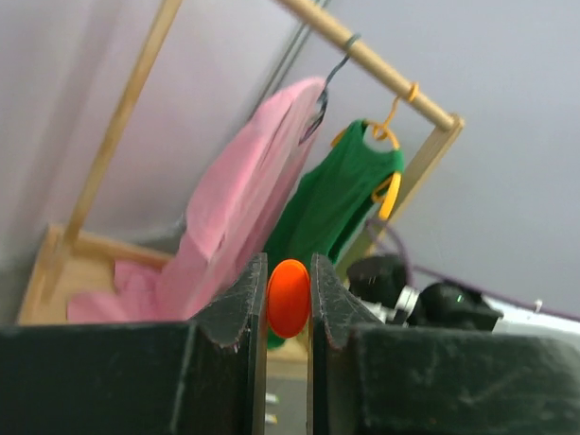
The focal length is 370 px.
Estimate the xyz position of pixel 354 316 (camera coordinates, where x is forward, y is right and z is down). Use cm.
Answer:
(8.5, 1.5, 2.3)

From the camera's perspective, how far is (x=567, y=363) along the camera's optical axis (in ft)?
0.107

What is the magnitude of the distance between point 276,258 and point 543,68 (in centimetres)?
62.7

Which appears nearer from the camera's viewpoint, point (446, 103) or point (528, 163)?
point (528, 163)

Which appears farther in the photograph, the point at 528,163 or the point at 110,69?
the point at 528,163

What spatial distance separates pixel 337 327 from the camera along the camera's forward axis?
7.7 cm

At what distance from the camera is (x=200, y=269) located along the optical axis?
52.3 cm

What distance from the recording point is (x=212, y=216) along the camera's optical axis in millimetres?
410

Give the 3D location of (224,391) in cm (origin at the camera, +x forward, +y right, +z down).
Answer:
(5.2, -0.9, 2.5)

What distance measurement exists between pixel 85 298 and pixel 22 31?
376 millimetres

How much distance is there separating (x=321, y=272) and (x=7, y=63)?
20.10 inches

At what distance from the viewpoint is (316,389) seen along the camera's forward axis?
6.8 centimetres

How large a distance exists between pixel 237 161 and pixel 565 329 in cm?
41.5

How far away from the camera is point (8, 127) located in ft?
1.577

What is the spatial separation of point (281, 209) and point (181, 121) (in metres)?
0.273

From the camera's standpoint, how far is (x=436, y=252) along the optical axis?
0.791 metres

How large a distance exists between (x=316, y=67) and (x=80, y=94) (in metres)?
0.526

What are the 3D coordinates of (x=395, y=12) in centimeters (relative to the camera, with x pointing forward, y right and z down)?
(79.9, 22.8, -44.4)

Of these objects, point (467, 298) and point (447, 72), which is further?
point (447, 72)

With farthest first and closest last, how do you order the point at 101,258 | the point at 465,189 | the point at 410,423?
the point at 465,189
the point at 101,258
the point at 410,423

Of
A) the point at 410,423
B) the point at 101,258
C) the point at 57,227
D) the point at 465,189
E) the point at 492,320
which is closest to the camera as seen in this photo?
the point at 410,423

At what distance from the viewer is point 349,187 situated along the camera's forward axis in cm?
62.4

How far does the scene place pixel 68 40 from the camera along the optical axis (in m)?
0.476
